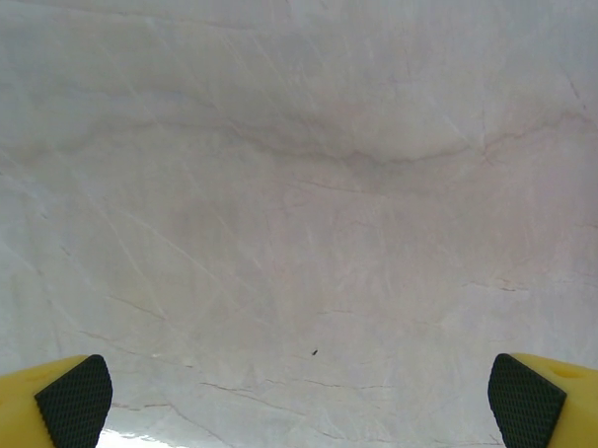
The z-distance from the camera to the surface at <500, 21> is 20.1 cm.
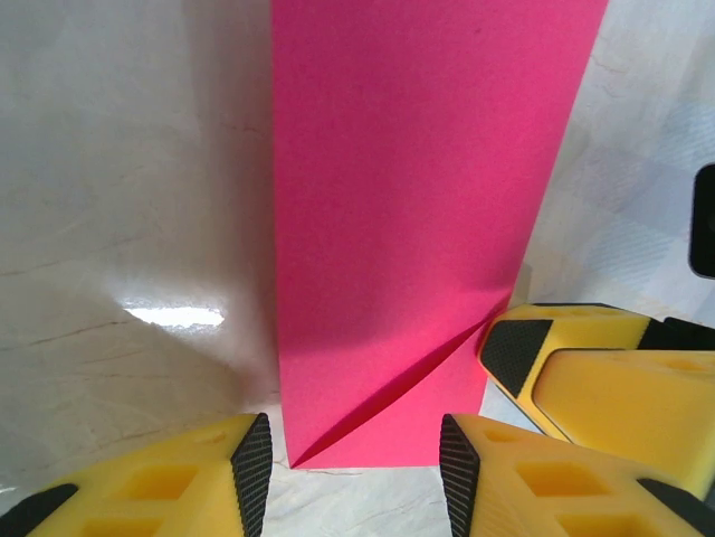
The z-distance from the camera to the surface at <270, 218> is 7.7 cm.
